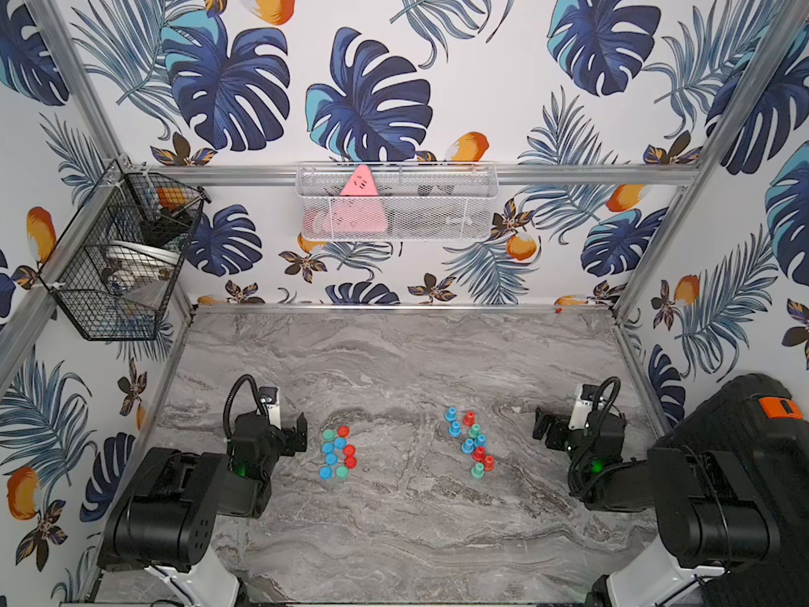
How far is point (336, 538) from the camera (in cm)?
86.4
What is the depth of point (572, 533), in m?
0.867
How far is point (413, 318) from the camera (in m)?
1.226
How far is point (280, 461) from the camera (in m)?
0.959
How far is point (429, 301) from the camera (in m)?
1.280
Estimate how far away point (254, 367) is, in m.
1.124
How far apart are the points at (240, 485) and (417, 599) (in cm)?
38.3
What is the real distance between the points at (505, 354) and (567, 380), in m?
0.161
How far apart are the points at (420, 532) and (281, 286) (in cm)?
72.4
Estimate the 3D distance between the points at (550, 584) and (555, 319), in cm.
67.5
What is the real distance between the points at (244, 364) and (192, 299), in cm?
30.0
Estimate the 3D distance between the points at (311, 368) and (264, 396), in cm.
29.0
